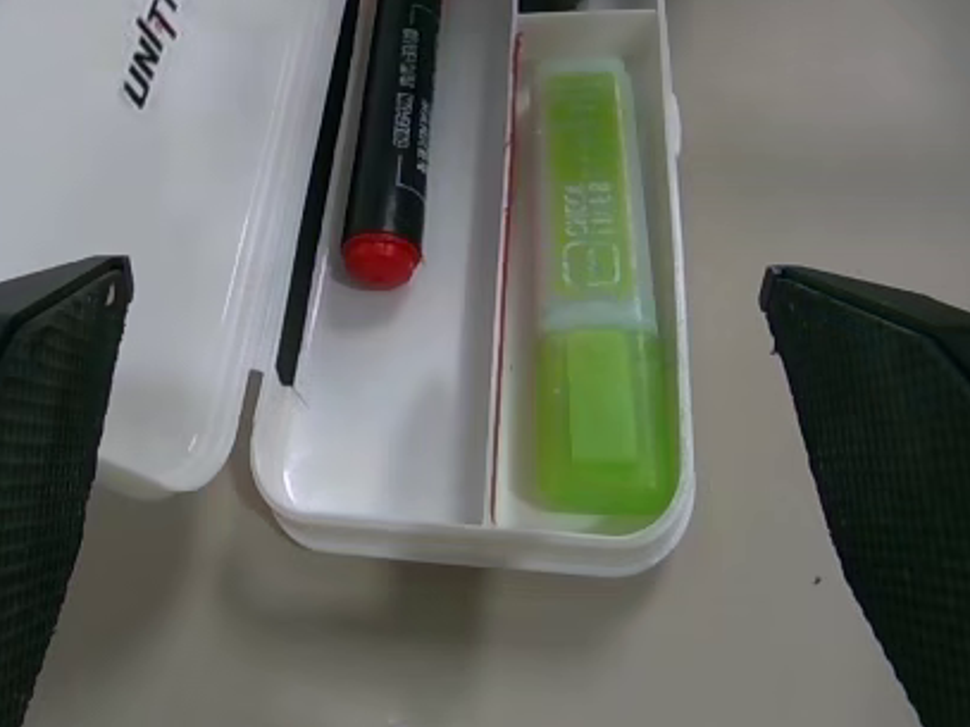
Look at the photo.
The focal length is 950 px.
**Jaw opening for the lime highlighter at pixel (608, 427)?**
25 mm

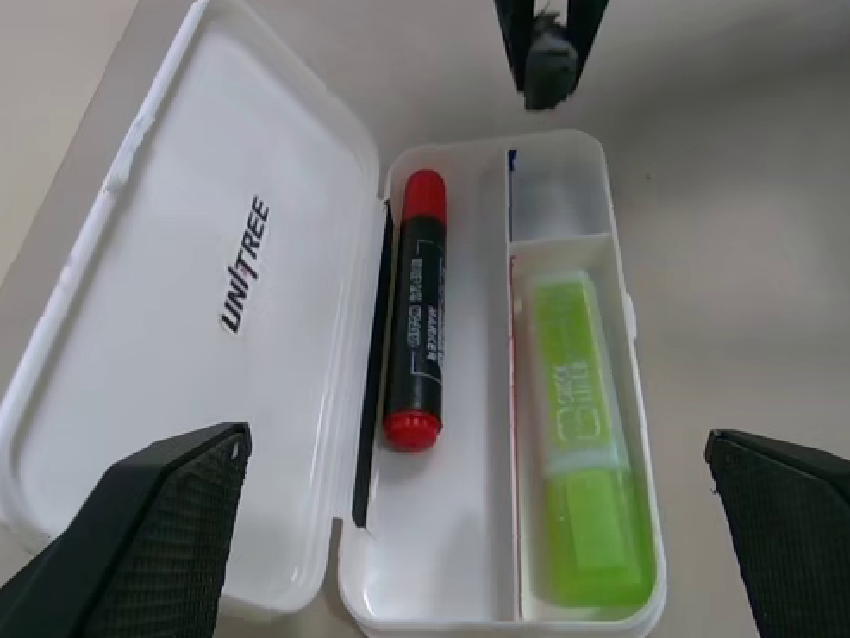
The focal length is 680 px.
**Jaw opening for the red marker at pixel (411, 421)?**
17 mm

